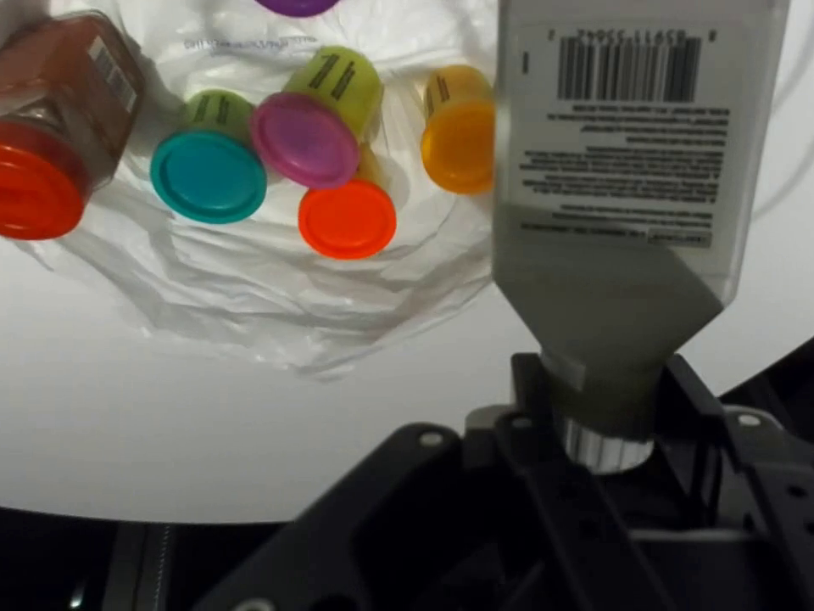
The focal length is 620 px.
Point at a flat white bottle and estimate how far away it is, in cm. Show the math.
Pixel: (620, 153)
Edge pixels: (492, 211), (749, 222)
Apparent size = √((749 − 492)² + (222 − 211)²) = 257 px
Actual size ≈ 5.4 cm
Distance from the camera = focal length × actual size ÷ apparent size = 620 × 5.4 ÷ 257 = 13.0 cm
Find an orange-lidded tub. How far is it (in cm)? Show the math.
Pixel: (348, 220)
Edge pixels: (314, 248), (385, 185)
Apparent size = √((385 − 314)² + (248 − 185)²) = 95 px
Actual size ≈ 5.3 cm
Distance from the camera = focal length × actual size ÷ apparent size = 620 × 5.3 ÷ 95 = 34.6 cm
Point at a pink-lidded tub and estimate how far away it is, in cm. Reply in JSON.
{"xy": [310, 137], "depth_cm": 28.4}
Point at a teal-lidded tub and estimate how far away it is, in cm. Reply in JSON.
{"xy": [210, 170], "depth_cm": 29.3}
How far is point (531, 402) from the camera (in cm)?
13.7
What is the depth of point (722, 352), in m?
0.597
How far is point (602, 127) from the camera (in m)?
0.125
